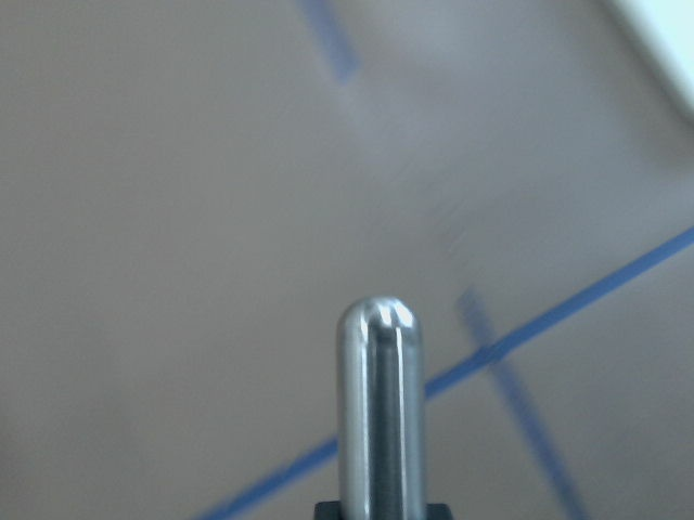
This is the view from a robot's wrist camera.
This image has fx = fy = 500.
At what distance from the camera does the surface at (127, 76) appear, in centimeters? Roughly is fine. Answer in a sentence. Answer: The surface at (127, 76) is at a depth of 30cm.
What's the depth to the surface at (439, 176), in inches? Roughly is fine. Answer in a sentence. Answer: Along the camera's viewing axis, the surface at (439, 176) is 12in out.
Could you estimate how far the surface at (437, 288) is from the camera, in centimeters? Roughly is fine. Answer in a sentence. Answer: The surface at (437, 288) lies at roughly 29cm from the camera.
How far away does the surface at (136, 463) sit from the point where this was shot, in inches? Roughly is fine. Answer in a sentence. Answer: The distance from the camera to the surface at (136, 463) is 10in.
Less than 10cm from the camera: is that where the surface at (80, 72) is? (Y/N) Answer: N
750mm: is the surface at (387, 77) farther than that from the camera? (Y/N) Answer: N
